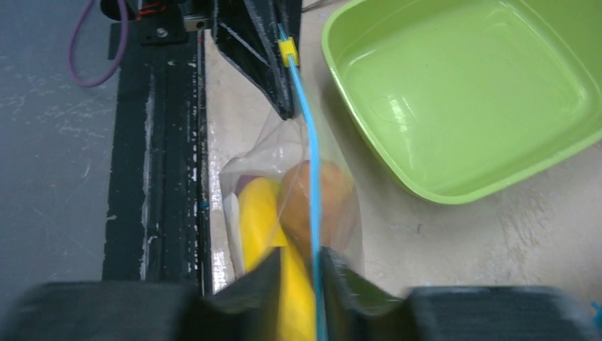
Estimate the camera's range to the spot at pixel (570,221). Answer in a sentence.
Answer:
The spot at pixel (570,221) sits about 0.376 meters away.
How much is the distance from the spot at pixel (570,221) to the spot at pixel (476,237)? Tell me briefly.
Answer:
Approximately 0.120 meters.
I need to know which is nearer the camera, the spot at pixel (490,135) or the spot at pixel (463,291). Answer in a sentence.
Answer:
The spot at pixel (463,291) sits closer.
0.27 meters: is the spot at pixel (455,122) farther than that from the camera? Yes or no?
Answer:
yes
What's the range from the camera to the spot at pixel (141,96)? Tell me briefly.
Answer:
0.428 meters, roughly.
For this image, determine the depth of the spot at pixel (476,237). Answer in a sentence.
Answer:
Its depth is about 0.372 meters.
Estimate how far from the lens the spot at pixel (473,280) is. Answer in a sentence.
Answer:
Its depth is about 0.358 meters.
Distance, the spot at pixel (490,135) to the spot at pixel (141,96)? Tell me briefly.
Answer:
approx 0.480 meters
